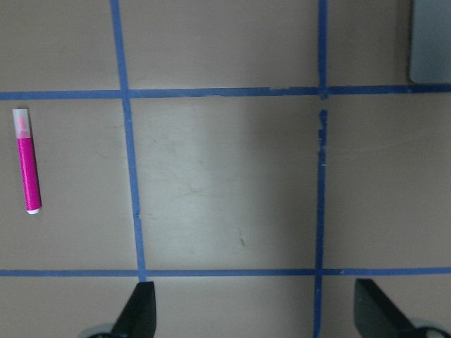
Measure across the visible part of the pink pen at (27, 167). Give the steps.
True size ≈ 13.5 cm
Edge pixels: (20, 109), (34, 213)
Size in pixels = √((34 - 20)² + (213 - 109)²) = 105 px
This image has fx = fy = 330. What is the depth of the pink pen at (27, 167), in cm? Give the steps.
Depth = focal length × true size / size in pixels = 330 × 13.5 / 105 = 42.4 cm
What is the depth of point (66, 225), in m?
0.440
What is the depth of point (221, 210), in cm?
43.2
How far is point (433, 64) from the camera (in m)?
0.379
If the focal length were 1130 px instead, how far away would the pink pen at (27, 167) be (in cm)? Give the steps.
Depth = focal length × true size / size in pixels = 1130 × 13.5 / 105 = 145.3 cm
